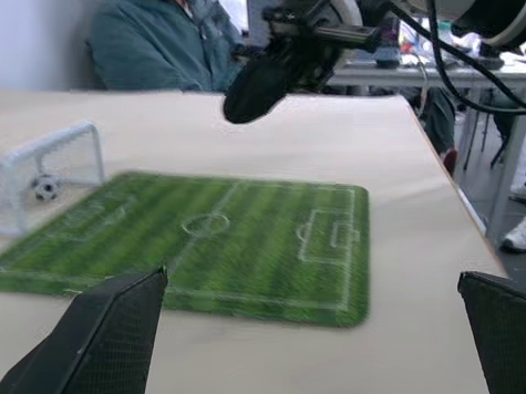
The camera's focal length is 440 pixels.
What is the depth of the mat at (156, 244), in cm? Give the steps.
True span: about 23.1 cm
Edge pixels: (24, 236), (369, 257)
Span in pixels = sqrt((369 - 24)^2 + (257 - 236)^2) = 346 px
Distance = focal length * true span / span in pixels = 440 * 23.1 / 346 = 29.4 cm
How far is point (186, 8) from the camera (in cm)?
109.2
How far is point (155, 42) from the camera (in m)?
1.06
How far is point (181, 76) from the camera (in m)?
1.09
